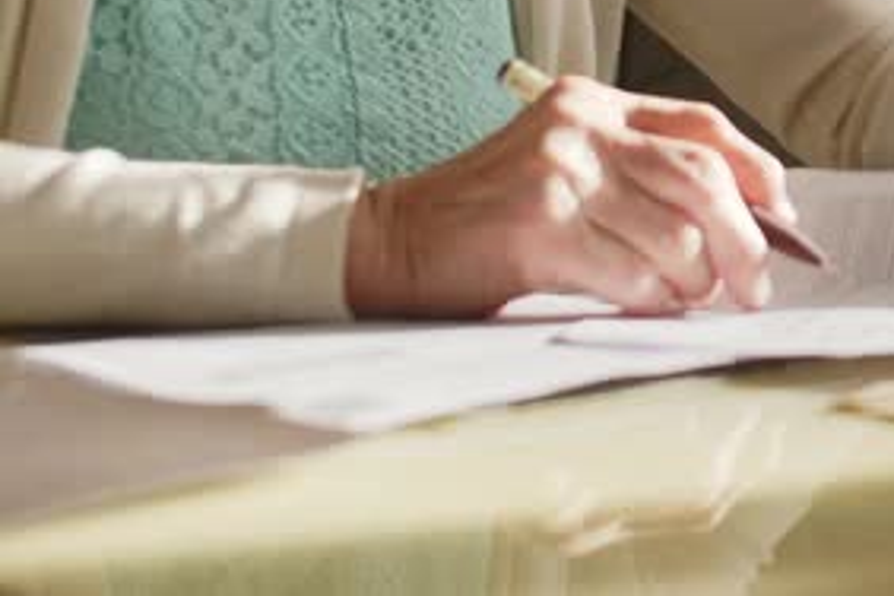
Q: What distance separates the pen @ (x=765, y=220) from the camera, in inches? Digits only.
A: 59.3
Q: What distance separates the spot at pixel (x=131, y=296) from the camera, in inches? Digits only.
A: 57.1
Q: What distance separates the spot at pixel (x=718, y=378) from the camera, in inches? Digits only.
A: 54.6
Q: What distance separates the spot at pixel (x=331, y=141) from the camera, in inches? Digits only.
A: 70.6
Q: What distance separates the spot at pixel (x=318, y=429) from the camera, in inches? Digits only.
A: 50.5
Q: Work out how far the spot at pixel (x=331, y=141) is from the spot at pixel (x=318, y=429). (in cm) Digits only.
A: 52.0
